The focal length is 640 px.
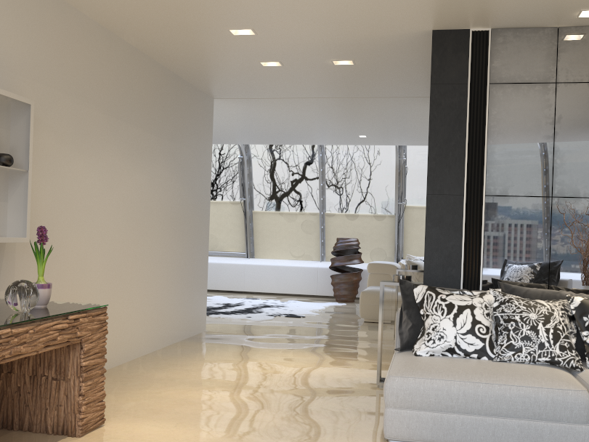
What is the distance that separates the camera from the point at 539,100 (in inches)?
196

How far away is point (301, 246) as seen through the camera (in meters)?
13.5

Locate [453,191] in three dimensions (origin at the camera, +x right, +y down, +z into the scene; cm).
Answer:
(126, -23, 509)

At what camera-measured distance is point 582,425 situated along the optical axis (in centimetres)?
355

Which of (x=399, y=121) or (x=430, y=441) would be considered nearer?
(x=430, y=441)

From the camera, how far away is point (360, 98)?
7.76m

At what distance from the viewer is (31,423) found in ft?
12.5

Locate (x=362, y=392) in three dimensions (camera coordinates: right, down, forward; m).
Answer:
(0.54, 1.36, 5.08)

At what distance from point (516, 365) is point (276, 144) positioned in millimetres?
8380

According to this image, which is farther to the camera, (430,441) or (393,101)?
(393,101)

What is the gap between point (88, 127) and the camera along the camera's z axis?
522 cm

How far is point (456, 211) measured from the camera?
5.08m

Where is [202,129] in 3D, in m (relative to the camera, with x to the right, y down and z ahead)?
(-1.09, -1.10, 7.76)

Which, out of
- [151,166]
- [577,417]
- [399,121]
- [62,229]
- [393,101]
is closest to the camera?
[577,417]

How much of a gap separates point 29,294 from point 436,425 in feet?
7.85

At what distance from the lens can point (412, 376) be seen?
12.4ft

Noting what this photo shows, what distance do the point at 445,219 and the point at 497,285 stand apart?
65 cm

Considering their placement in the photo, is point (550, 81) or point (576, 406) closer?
point (576, 406)

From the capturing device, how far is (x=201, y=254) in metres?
7.82

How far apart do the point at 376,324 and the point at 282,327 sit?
1.48 metres

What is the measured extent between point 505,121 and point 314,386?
8.54 feet

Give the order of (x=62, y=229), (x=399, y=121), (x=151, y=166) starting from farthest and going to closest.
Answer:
(x=399, y=121) → (x=151, y=166) → (x=62, y=229)

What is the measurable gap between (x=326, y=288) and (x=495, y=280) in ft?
26.4
